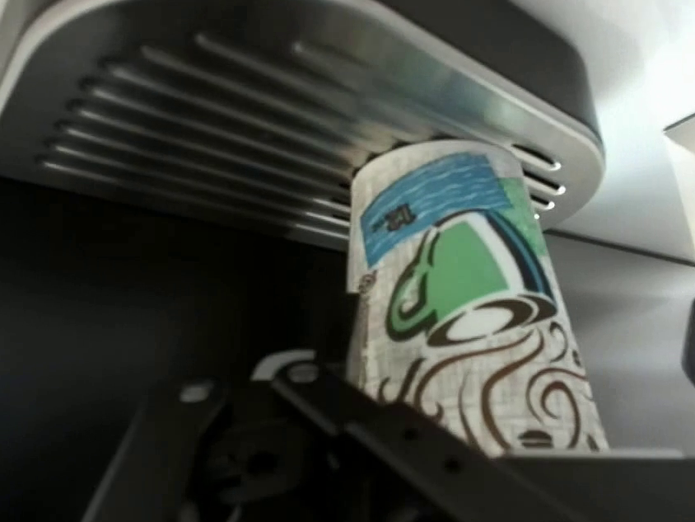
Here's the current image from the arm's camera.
Which is nearer to the camera, would you say: the spot at (432, 486) or the slotted tray located at (274, 110)?

The spot at (432, 486)

How far is the cup located at (470, 323) from me, looking through this camera? A rough figure will do.

0.16 m

How far is the slotted tray located at (274, 110) located from the spot at (73, 336)? A rough figure will do.

0.09 m

